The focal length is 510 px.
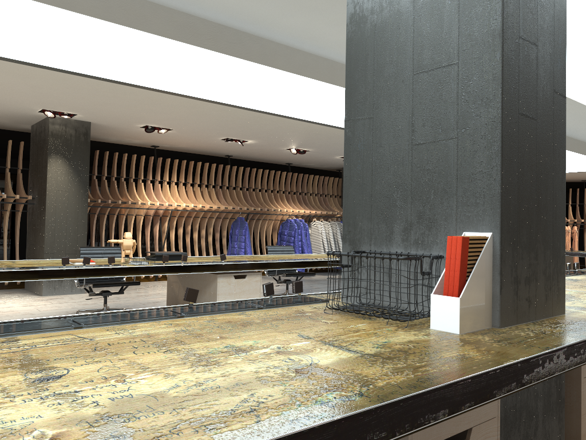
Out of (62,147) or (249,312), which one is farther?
(62,147)

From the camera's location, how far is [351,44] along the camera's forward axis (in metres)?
2.72

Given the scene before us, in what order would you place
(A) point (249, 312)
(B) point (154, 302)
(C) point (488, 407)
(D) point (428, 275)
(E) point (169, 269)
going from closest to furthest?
(C) point (488, 407), (D) point (428, 275), (A) point (249, 312), (E) point (169, 269), (B) point (154, 302)

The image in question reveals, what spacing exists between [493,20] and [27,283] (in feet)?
27.8

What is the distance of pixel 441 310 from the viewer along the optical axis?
1966 mm

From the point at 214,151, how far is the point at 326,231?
3299 millimetres

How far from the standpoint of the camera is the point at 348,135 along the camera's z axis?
2.71 m

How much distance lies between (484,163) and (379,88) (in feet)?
2.35

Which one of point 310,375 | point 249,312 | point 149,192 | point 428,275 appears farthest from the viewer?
point 149,192

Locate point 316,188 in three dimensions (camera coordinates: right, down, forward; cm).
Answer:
(61, -59, 1325)

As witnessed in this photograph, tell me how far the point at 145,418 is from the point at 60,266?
12.4 feet

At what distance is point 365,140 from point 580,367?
4.97 ft

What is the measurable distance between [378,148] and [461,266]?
832mm

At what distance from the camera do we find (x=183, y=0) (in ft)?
12.2

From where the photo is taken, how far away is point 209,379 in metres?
1.27

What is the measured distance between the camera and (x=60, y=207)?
7.94 metres

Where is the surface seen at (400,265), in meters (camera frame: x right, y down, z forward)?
(0.50, 0.25, 2.38)

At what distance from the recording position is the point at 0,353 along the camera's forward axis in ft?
4.86

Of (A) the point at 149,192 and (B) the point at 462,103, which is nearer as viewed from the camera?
(B) the point at 462,103

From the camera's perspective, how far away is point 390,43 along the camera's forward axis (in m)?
2.52

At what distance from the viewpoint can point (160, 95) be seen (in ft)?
21.3

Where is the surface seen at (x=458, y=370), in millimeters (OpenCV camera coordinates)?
(458, 440, 1406)

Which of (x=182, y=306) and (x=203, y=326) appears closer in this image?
(x=203, y=326)
